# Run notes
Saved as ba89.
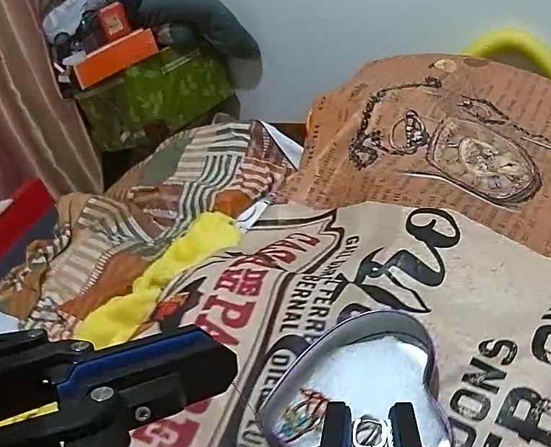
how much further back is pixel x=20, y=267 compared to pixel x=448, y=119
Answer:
40.2 cm
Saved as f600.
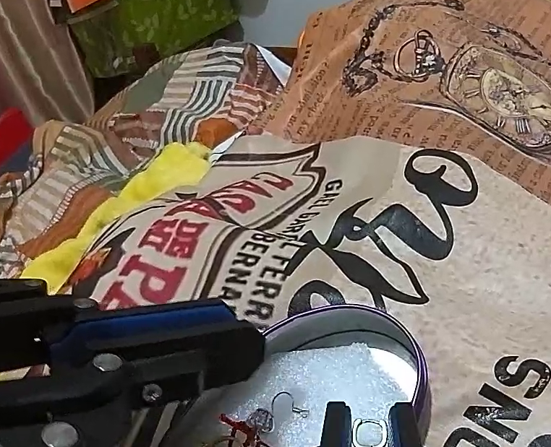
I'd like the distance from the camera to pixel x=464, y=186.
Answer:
23.7 cm
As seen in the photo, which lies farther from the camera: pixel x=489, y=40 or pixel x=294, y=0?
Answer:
Pixel x=294, y=0
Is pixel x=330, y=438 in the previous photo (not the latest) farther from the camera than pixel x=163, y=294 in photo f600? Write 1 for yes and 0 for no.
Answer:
0
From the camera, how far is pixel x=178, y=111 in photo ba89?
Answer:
155.1 cm
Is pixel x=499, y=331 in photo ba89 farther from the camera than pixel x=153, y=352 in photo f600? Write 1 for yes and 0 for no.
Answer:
1
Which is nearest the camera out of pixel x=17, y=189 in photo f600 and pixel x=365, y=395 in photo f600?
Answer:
Pixel x=365, y=395 in photo f600
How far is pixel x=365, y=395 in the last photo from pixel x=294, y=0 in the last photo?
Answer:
152.4 cm
